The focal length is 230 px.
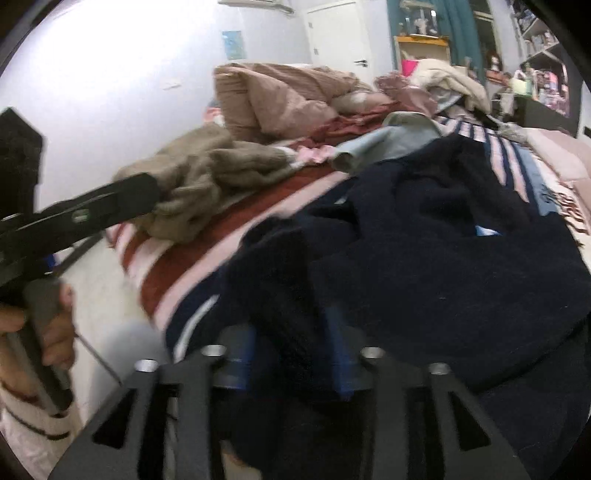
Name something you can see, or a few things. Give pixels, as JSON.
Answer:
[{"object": "navy garment", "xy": [424, 258]}]

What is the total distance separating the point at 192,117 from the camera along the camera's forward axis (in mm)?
1817

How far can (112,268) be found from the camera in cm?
123.8

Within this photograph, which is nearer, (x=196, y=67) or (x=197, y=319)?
(x=197, y=319)

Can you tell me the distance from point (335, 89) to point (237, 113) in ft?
1.448

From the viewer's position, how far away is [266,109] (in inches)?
21.06

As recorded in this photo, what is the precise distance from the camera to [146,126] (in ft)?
4.970

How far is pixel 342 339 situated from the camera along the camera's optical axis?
88 millimetres

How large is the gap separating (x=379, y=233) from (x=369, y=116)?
0.325 metres

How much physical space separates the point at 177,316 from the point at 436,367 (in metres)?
0.230

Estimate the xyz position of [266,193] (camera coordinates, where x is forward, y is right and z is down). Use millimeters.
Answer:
(360, -37, -93)

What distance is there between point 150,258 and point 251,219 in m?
0.167

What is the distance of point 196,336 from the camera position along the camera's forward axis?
176 millimetres

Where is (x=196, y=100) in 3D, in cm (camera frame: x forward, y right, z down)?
(177.4, -93.0, -150.2)

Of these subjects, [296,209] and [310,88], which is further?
[310,88]

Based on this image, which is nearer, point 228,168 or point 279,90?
point 228,168

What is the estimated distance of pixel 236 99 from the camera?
51.6 cm

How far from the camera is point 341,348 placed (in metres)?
0.083
